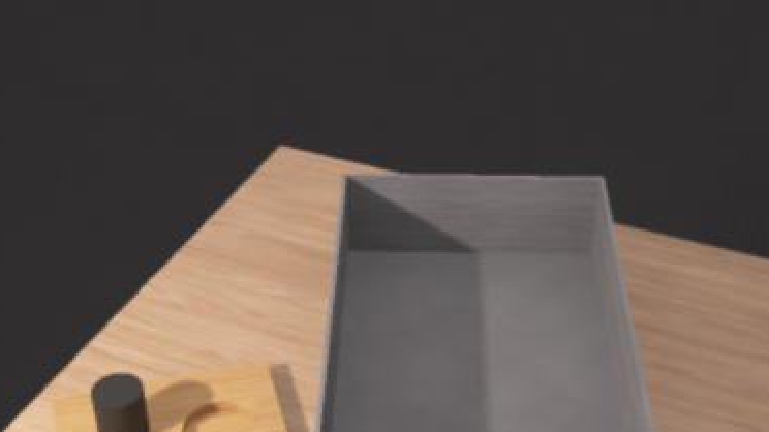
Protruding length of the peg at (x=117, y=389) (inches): 1.6
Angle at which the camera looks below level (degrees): 34
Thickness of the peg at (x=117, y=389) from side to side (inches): 1.4
